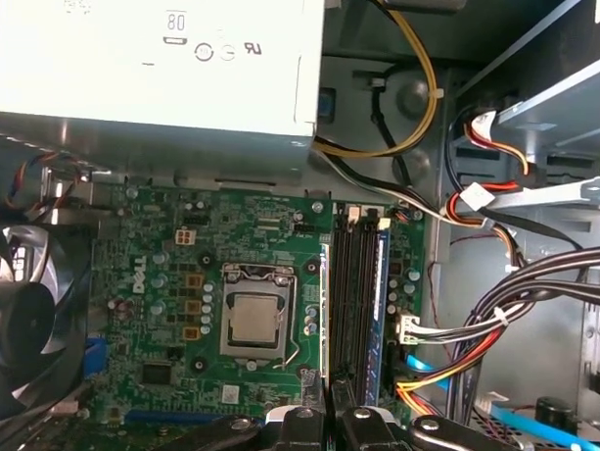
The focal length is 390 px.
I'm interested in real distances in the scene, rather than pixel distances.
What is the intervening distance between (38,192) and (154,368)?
139mm

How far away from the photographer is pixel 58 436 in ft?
0.766

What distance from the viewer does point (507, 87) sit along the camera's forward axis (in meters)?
0.220

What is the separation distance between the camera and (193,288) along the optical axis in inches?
10.81

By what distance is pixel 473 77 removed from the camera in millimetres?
289

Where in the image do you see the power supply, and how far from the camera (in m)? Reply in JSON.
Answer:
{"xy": [158, 63], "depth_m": 0.137}

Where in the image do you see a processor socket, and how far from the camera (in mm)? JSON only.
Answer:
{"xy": [255, 323], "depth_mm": 271}

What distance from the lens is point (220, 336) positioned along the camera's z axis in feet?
0.890

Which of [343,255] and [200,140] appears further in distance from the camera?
[343,255]

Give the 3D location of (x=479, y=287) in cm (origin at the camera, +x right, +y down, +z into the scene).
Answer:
(14.0, 4.8, 29.9)

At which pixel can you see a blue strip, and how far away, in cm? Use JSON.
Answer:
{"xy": [382, 308], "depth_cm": 25.0}

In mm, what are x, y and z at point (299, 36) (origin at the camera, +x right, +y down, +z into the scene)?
(0, -67, 139)

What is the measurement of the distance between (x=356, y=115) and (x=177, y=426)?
0.255 meters

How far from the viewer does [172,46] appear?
0.137m

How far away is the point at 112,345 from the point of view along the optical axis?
0.896ft

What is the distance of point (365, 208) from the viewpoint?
28.2 cm

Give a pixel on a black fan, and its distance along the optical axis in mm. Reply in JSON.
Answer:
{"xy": [29, 319], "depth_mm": 174}

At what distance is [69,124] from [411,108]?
0.765 ft

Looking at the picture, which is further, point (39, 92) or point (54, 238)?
point (54, 238)

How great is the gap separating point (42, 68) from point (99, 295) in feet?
0.593

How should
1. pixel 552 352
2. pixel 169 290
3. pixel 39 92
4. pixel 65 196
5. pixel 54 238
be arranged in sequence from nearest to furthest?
pixel 39 92 < pixel 54 238 < pixel 65 196 < pixel 169 290 < pixel 552 352
